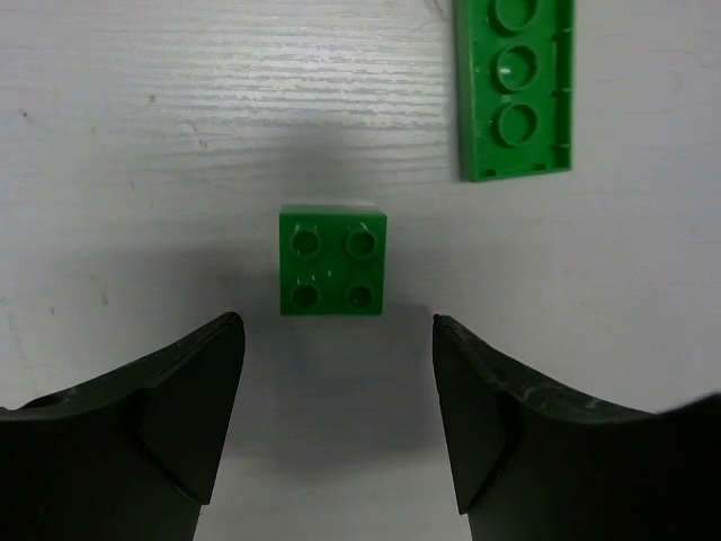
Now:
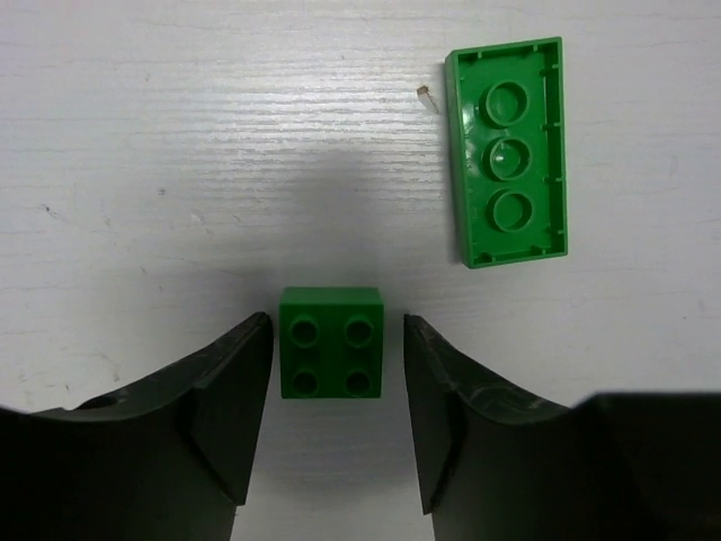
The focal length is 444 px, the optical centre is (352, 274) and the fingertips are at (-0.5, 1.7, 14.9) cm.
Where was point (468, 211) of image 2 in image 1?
[473, 124]
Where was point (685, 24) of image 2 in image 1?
out of view
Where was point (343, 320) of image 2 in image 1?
[345, 232]
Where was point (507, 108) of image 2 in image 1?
[516, 12]
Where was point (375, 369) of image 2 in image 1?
[378, 282]
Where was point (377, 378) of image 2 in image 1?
[379, 292]
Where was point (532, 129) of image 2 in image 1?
[541, 36]
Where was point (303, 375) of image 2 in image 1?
[303, 288]
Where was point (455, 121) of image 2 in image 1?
[463, 26]
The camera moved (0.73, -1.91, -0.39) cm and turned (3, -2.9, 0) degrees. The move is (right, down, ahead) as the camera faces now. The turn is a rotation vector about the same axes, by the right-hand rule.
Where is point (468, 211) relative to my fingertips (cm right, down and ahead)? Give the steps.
Same point in image 1: (473, 124)
Lens distortion: small
Without the rotation = (473, 124) rotated by (-3, 2.9, 0) degrees = (495, 147)
Parallax in y = 147 - 211 = -64 px
Pixels from centre = 147 - 274 = -127 px
Depth = (focal length * move down - pixels from centre * move ahead) / parallax = (444 * (-1.91) - (-127) * (-0.39)) / (-64) = (-848.04 - 49.53) / (-64) = -897.57 / (-64) = 14.0 cm
Right of the camera = (x - centre x) * depth / focal length = (468 - 352) * 14.0 / 444 = 3.7 cm
Down from the camera = (y - centre y) * depth / focal length = (211 - 274) * 14.0 / 444 = -2.0 cm
From the fingertips = (right, down, depth) - fingertips = (3.7, -2.0, 14.0) - (-0.5, 1.7, 14.9) = (4.2, -3.7, -0.9) cm
Between the fingers? no
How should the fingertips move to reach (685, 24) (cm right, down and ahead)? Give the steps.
Same point in image 1: out of view, so can't triangulate
Estimated depth: about 13.6 cm
Right of the camera: about 10.3 cm
Down from the camera: about -7.8 cm
From the fingertips = (right, down, depth) - fingertips = (10.3, -7.8, 13.6) - (-0.5, 1.7, 14.9) = (10.8, -9.5, -1.3) cm
Between the fingers? no
